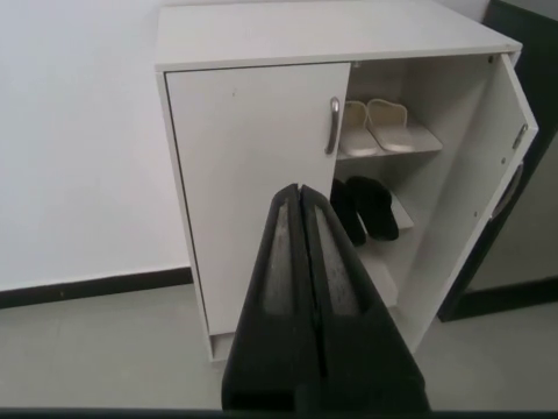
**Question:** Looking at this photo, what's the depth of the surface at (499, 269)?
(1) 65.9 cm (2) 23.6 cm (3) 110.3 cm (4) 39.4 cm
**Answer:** (3)

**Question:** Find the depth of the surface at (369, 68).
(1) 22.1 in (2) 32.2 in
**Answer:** (2)

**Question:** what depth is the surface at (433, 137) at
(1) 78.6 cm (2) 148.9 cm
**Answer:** (1)

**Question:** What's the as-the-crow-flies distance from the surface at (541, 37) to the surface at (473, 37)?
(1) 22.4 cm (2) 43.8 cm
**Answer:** (1)

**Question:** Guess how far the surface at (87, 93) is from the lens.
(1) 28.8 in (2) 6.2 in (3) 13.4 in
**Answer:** (1)

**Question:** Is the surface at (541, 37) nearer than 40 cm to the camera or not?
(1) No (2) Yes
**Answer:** (1)

